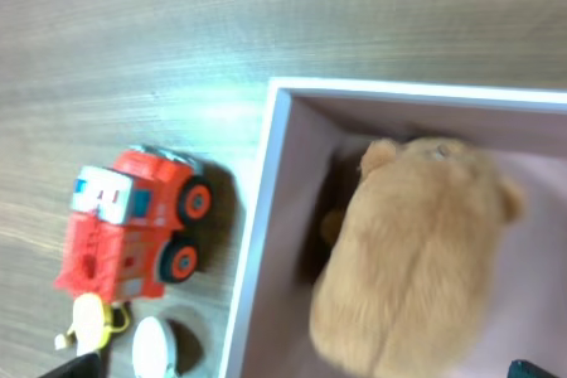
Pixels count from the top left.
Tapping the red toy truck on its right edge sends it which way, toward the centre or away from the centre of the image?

Away from the centre.

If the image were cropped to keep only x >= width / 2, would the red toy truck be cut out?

Yes.

